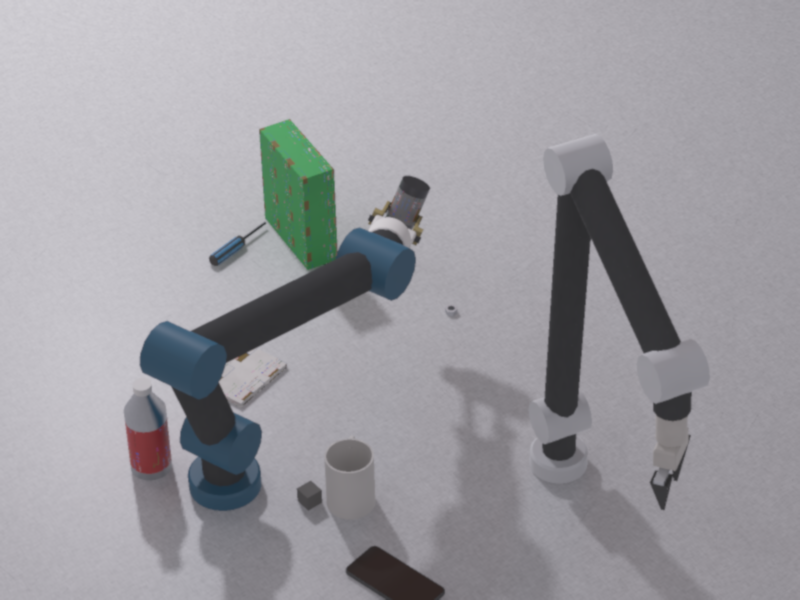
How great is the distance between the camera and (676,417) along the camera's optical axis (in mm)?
3417

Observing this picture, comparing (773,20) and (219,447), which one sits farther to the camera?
(773,20)

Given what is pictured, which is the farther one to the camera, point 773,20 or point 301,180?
point 773,20

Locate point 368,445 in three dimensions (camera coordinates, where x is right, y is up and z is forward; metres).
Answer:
(-0.050, -0.230, 3.838)

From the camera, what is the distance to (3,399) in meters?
4.084

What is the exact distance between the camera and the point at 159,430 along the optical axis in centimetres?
387.2

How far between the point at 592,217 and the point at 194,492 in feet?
2.771

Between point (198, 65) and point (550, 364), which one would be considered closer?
point (550, 364)

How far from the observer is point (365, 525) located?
3848 millimetres

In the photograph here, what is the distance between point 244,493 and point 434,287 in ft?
2.026

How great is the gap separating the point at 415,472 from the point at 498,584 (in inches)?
10.91

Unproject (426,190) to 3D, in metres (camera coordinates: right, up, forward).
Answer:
(0.044, 0.183, 4.067)

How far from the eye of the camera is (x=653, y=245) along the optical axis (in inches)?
171.78

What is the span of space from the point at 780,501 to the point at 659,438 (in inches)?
19.37

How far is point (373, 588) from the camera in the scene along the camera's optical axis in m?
3.736

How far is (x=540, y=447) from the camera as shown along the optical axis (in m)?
3.926

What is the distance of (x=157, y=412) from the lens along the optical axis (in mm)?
3856
